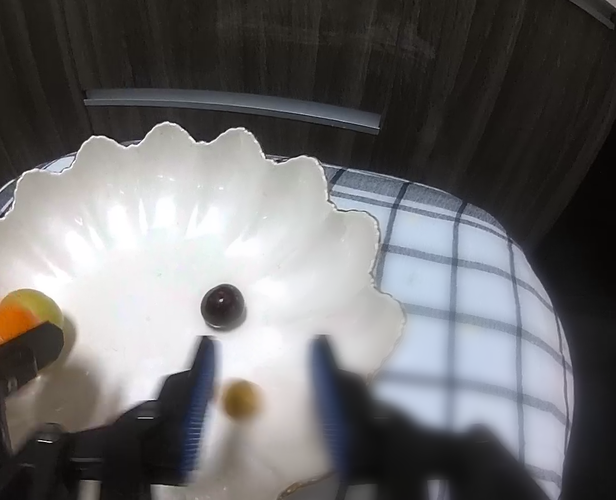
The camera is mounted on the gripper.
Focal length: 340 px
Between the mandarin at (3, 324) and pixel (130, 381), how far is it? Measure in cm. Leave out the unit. 9
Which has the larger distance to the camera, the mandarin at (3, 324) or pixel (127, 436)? mandarin at (3, 324)
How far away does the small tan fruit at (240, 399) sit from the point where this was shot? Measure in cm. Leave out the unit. 18
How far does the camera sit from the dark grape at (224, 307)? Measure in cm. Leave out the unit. 20
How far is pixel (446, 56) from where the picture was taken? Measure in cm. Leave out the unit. 43
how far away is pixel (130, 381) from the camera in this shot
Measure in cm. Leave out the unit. 18
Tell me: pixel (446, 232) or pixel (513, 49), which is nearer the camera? pixel (446, 232)
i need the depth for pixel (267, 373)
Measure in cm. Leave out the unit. 20
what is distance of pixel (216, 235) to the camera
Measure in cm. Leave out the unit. 25
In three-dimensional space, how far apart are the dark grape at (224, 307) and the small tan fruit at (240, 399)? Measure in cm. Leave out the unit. 6
